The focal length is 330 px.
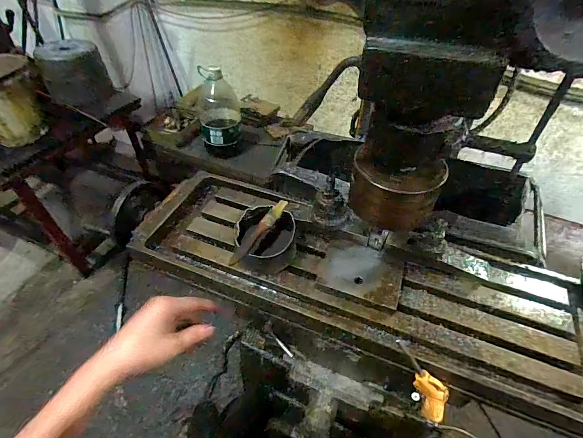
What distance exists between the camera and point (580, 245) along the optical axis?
1.641 meters

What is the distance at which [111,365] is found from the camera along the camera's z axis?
32.9cm

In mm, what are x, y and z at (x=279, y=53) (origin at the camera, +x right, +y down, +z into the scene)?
(-64, -844, 1675)

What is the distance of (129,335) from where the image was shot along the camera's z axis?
34.5 centimetres

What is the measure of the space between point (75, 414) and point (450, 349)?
0.461 meters

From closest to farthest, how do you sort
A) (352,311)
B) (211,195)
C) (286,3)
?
(352,311) → (211,195) → (286,3)

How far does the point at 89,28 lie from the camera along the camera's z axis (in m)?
1.778

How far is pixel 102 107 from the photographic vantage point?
4.780 ft

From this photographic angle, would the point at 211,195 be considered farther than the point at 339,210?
Yes

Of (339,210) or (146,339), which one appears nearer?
(146,339)

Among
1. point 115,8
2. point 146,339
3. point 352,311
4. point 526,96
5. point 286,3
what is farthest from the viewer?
point 115,8

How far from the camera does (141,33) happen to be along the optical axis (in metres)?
1.846

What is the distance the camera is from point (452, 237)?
60.6 cm

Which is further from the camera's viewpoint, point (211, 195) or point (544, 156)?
point (544, 156)

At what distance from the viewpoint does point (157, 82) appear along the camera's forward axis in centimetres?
203.1

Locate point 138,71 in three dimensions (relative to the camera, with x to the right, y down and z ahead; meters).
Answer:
(-0.915, -0.880, 1.955)

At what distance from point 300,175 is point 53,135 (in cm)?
114.4

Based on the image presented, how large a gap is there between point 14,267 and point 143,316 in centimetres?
183.4

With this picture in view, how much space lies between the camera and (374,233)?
1.823ft

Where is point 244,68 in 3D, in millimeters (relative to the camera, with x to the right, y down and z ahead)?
(-260, -832, 1810)

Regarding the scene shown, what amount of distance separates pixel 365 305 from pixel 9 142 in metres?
1.307

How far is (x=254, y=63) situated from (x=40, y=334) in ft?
5.325

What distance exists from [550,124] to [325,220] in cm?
129.2
